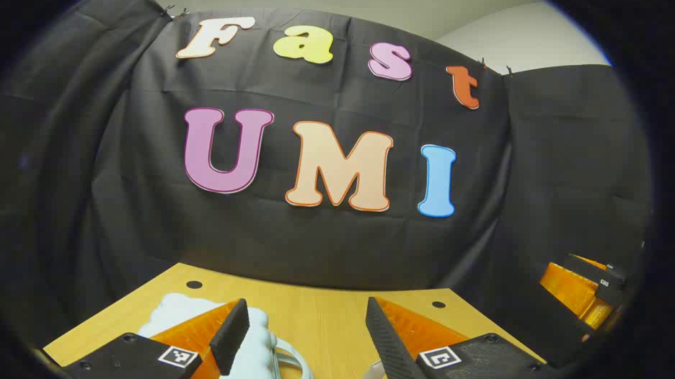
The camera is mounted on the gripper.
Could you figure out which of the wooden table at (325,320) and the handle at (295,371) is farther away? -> I think the wooden table.
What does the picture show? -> A wide-angle view of a gripper over a wooden table holding a pale mint object, in front of a black cloth with colourful letters.
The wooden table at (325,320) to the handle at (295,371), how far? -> It comes to 23.3 centimetres.
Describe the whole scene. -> A gripper with two orange and black fingers, each carrying a black-and-white square marker, reaches over a wooden table. A pale mint-coloured object with a scalloped edge and a curved handle sits partly behind the left finger. Behind the table hangs a black cloth with colourful letters spelling "Fast UMI".
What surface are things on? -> A light wooden table.
